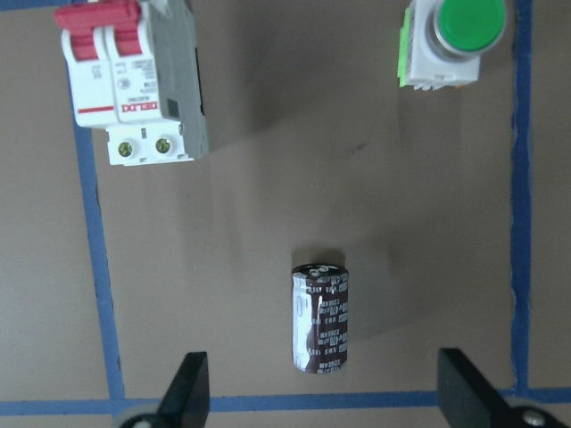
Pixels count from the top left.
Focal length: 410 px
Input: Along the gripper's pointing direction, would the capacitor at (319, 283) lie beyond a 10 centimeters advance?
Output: No
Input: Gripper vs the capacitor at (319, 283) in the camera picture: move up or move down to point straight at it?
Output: Up
